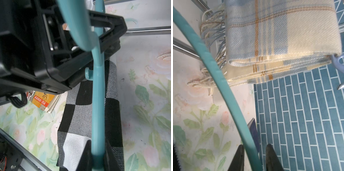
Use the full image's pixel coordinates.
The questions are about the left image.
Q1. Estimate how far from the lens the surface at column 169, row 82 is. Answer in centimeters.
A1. 23.3 centimeters

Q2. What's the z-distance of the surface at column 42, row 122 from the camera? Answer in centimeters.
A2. 34.8 centimeters

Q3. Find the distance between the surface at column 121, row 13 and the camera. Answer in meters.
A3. 0.386 meters

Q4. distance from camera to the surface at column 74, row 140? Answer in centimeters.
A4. 17.6 centimeters

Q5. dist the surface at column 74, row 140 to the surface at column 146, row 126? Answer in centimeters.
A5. 17.7 centimeters

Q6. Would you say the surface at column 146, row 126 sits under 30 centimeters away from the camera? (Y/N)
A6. Y

